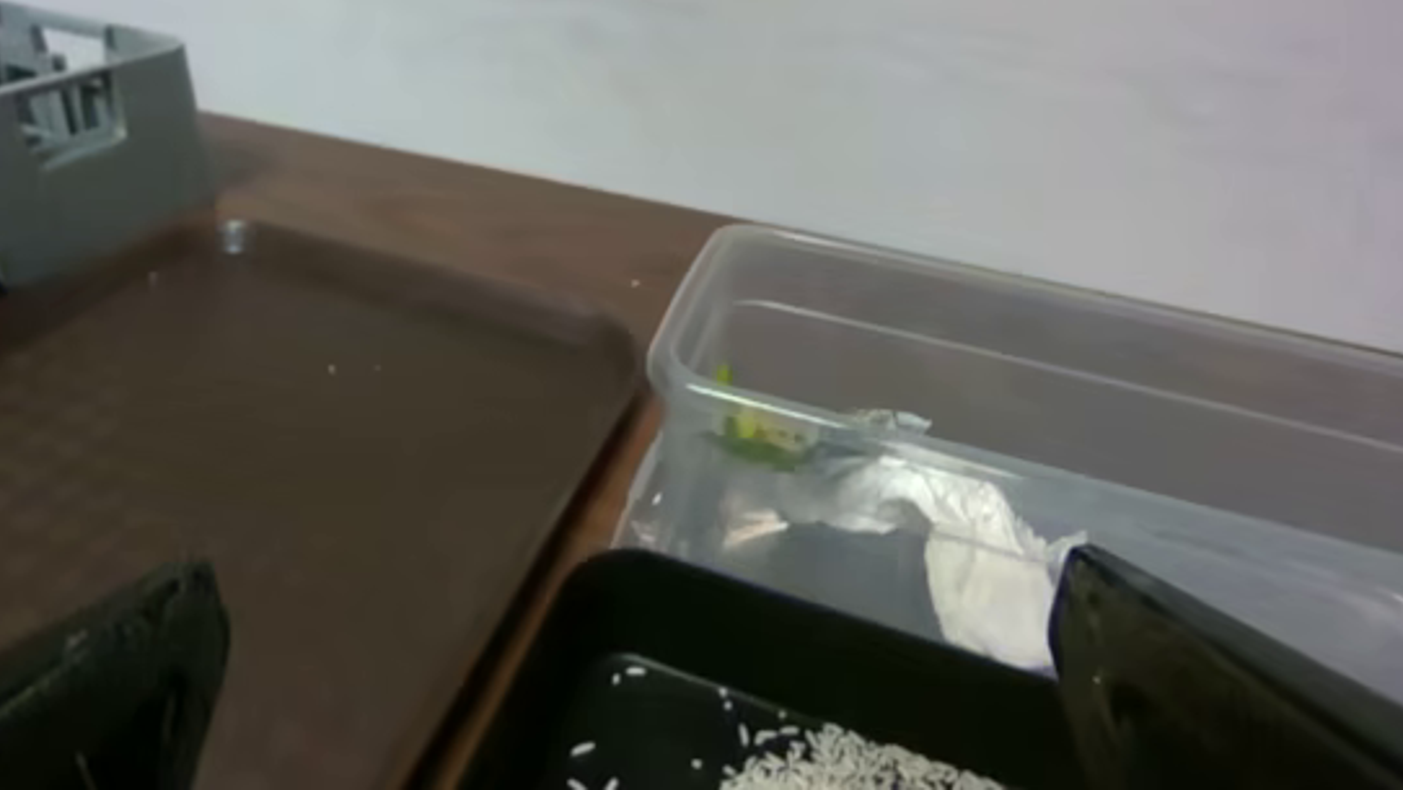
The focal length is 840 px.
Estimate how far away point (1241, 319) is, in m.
0.551
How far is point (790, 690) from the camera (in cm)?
27.0
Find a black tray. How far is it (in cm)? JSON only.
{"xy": [656, 620], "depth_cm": 27.8}
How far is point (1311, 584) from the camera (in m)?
0.335
